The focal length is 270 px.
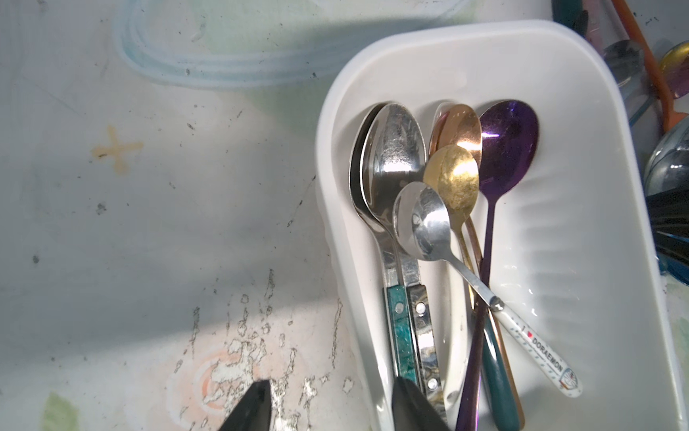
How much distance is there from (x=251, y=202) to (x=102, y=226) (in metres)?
0.077

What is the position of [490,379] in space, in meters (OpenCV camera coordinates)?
(0.094, 0.099, 0.171)

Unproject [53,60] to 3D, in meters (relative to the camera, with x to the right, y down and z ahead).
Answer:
(-0.151, -0.075, 0.136)

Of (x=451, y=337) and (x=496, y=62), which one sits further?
(x=451, y=337)

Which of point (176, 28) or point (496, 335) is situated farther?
point (496, 335)

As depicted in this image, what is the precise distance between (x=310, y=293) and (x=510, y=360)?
15.0cm

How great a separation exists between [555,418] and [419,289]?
0.131 meters

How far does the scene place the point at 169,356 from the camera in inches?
5.46

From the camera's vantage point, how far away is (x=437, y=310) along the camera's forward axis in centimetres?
17.3

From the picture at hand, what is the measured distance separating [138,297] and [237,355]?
0.061m

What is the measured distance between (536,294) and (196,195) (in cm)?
23.5

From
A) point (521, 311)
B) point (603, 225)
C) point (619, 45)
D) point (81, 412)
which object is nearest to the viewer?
point (81, 412)

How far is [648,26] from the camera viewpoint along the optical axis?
0.257 m

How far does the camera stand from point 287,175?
0.162 meters

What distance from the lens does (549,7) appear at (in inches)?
8.92

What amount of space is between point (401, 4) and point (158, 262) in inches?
8.52

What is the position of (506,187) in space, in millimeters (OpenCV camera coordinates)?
(104, -16, 177)

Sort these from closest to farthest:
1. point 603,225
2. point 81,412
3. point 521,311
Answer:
point 81,412 → point 603,225 → point 521,311

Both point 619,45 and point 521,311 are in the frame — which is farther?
point 619,45

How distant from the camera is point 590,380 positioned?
16.9 centimetres

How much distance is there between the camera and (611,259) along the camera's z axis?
155mm

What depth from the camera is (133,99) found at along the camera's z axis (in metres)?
0.144

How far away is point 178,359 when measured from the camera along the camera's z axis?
0.140 meters
